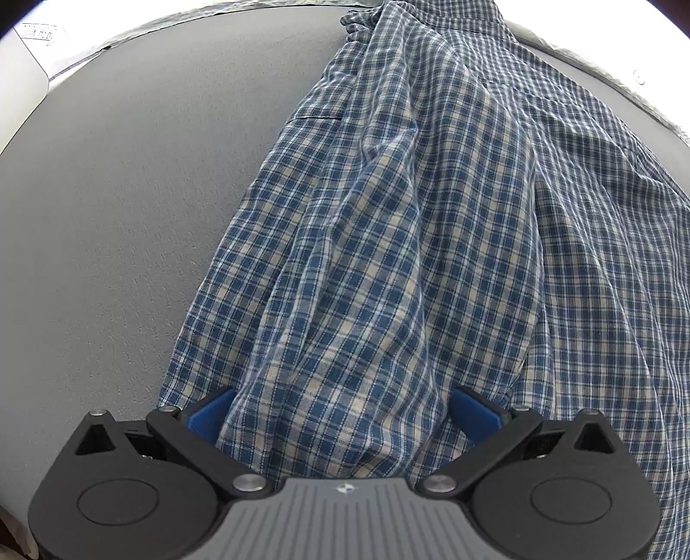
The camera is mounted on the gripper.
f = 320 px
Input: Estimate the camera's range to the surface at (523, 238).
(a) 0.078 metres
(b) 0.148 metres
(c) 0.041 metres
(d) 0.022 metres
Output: (b)
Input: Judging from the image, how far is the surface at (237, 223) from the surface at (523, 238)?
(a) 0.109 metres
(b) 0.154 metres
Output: (b)
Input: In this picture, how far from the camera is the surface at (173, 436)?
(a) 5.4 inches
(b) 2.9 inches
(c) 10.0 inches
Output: (b)
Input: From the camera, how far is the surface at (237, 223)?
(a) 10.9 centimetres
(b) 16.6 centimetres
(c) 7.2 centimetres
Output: (b)
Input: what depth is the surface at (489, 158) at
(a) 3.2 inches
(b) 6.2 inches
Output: (b)
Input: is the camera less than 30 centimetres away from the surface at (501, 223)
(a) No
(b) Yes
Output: (b)
